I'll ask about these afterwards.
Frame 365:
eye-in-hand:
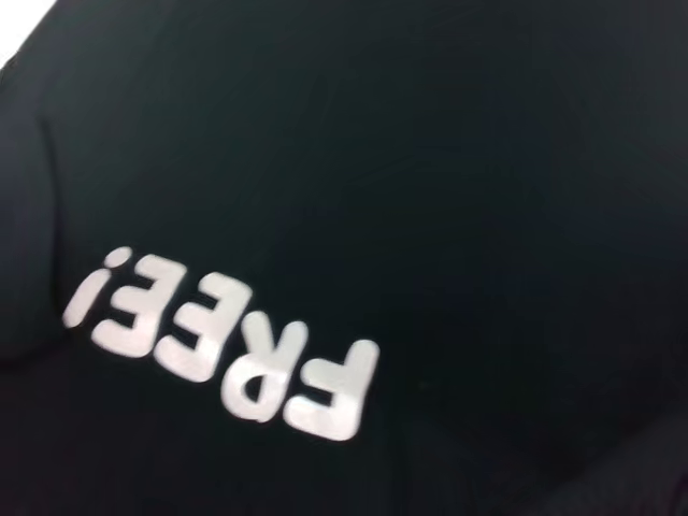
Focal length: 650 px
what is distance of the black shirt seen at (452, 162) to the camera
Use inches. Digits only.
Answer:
13.3
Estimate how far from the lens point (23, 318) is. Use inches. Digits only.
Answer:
14.3
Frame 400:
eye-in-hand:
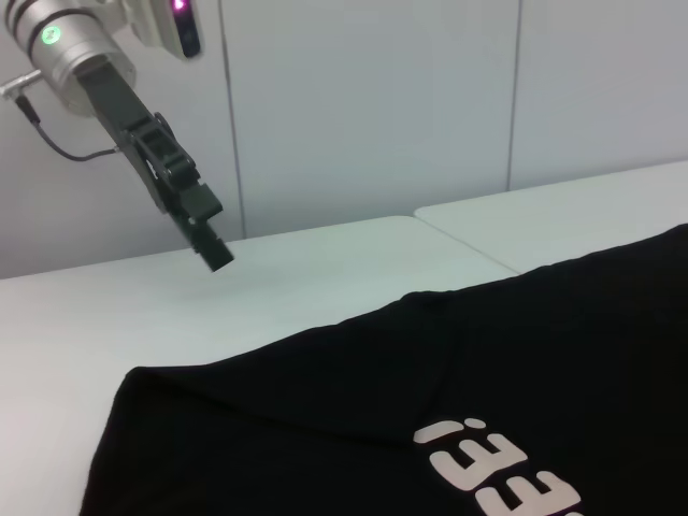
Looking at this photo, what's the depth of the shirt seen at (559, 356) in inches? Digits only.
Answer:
20.4
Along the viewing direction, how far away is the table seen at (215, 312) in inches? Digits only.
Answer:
24.2
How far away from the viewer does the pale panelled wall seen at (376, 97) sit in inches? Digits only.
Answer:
33.6
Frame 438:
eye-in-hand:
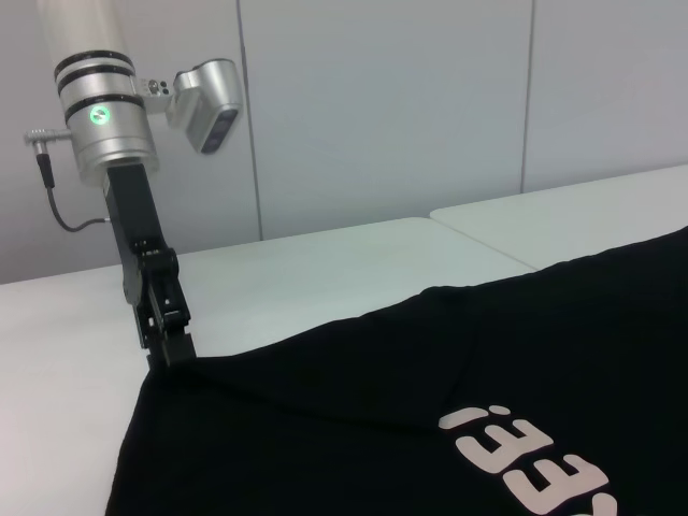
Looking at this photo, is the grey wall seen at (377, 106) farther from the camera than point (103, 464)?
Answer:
Yes.
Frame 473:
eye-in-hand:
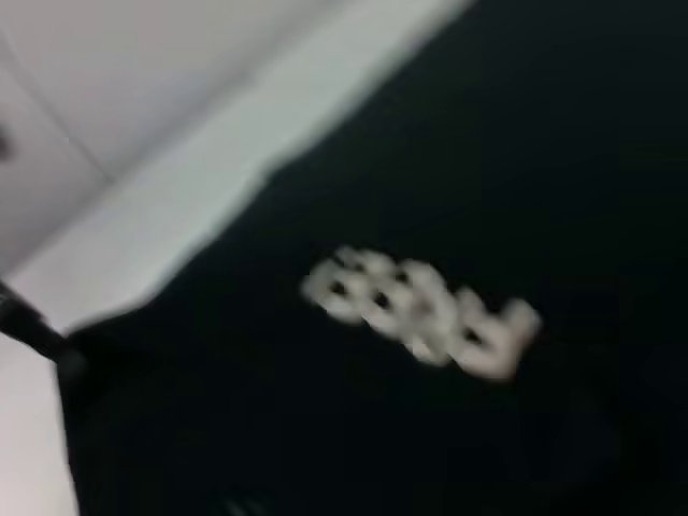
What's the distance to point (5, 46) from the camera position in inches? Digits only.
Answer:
28.8
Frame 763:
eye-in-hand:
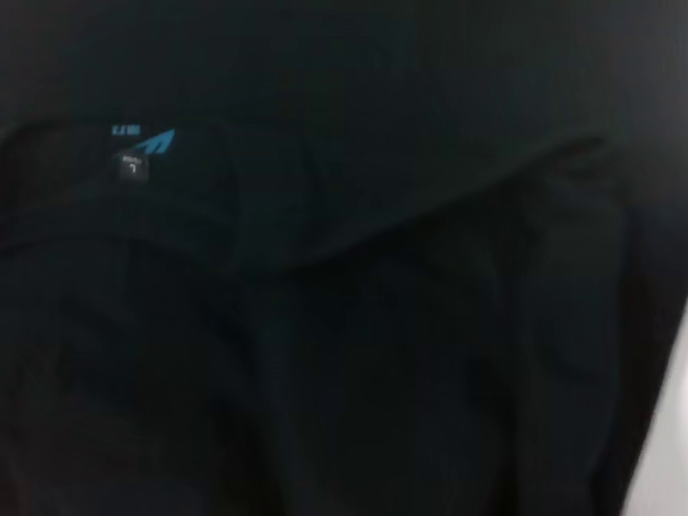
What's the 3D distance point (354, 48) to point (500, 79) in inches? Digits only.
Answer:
2.8
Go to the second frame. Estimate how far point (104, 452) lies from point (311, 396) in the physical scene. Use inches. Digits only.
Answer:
5.5
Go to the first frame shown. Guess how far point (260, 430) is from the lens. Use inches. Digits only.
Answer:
11.7
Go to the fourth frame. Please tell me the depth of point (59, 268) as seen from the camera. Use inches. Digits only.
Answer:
29.9
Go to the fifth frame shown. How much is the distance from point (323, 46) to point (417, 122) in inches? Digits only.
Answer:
2.6
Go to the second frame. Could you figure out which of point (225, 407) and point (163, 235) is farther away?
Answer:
point (163, 235)
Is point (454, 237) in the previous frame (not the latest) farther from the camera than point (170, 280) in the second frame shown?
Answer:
No.
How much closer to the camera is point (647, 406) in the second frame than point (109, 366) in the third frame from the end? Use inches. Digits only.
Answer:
2.8
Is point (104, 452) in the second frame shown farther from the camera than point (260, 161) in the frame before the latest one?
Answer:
No.
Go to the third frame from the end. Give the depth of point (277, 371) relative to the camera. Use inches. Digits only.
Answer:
19.4
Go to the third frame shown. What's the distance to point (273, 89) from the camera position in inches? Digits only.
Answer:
31.8
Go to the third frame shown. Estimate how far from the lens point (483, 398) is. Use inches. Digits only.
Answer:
17.8
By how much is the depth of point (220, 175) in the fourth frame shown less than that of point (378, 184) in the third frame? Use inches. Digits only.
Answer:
5.1
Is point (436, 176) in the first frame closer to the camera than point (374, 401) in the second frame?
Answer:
Yes.
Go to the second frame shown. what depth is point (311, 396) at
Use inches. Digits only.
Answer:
18.5
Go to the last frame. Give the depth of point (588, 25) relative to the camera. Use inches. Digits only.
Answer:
10.8
